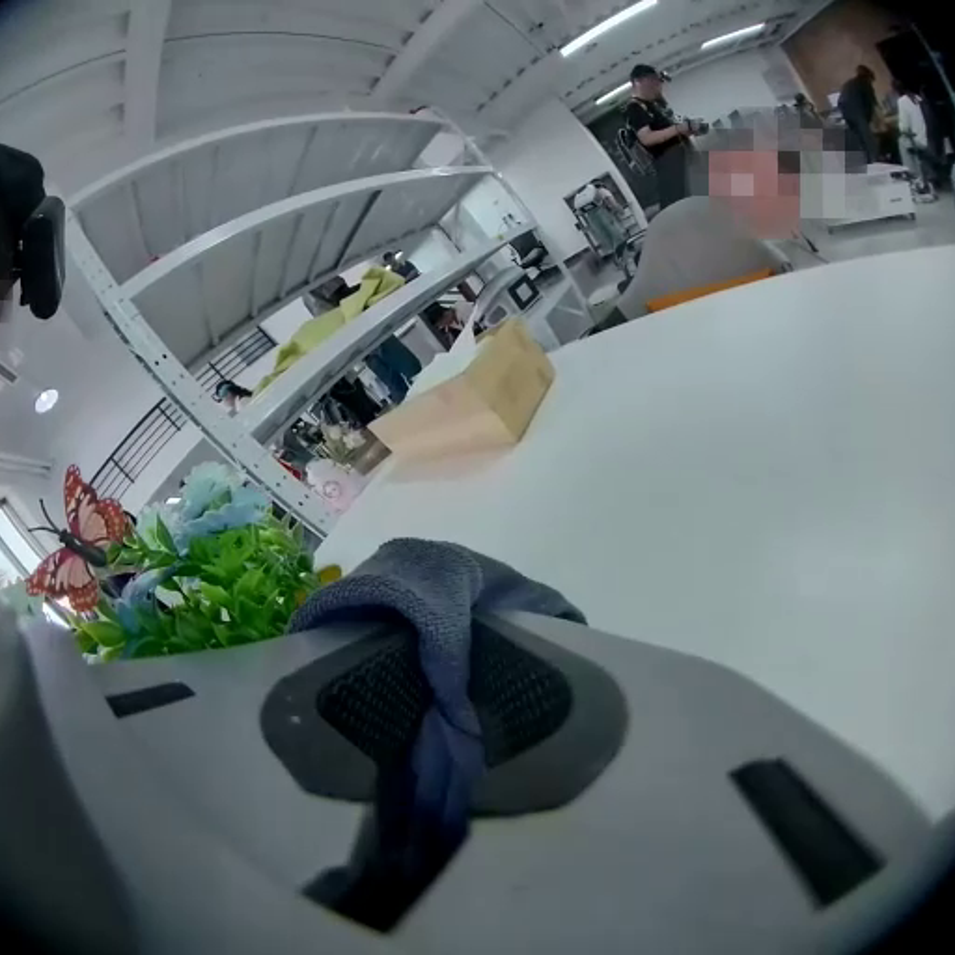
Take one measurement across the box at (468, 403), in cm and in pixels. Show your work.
Physical span: about 7.8 cm
Endpoints: (449, 379), (501, 445)
Span in pixels = sqrt((501 - 449)^2 + (445 - 379)^2) = 84 px
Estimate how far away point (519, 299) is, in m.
1.351
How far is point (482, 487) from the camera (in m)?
0.242
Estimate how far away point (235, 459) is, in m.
0.494
